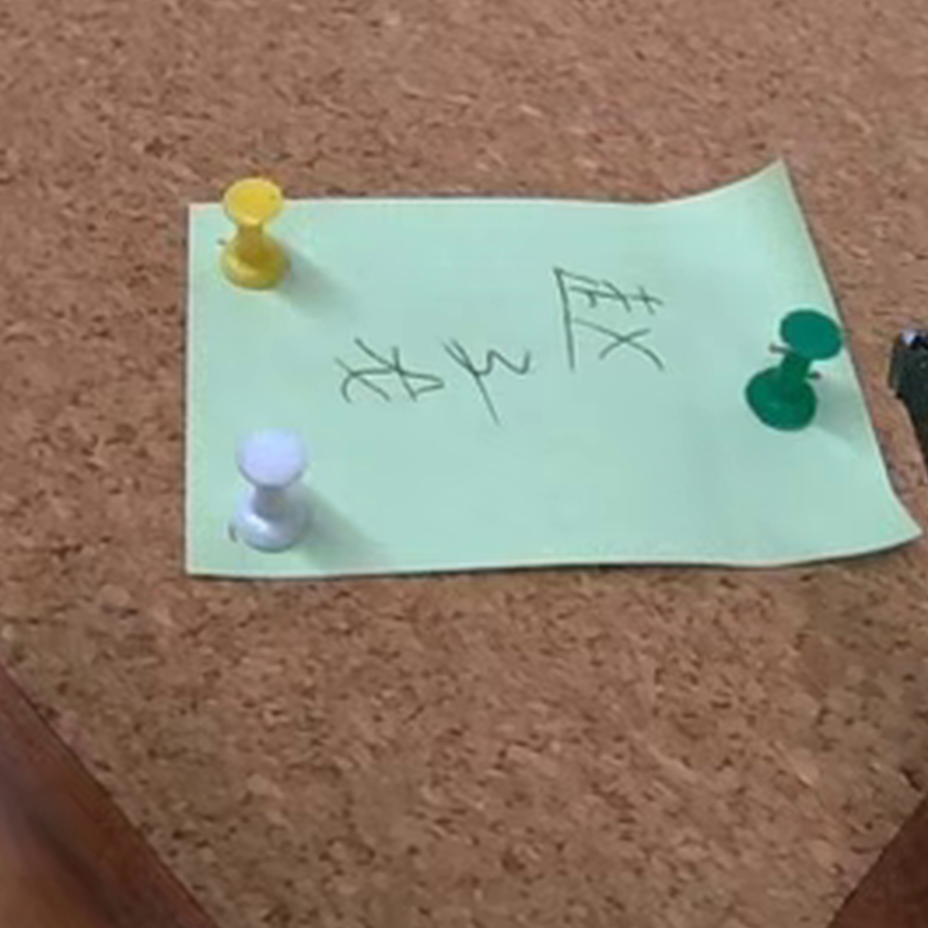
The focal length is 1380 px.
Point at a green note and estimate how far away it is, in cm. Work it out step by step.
Pixel: (537, 407)
Edges: (186, 407), (849, 359)
Apparent size = √((849 - 186)² + (407 - 359)²) = 665 px
Actual size ≈ 7.7 cm
Distance from the camera = focal length × actual size / apparent size = 1380 × 7.7 / 665 = 16.0 cm
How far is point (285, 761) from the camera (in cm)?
12.7
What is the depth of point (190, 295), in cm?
16.1
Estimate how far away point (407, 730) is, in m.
0.13
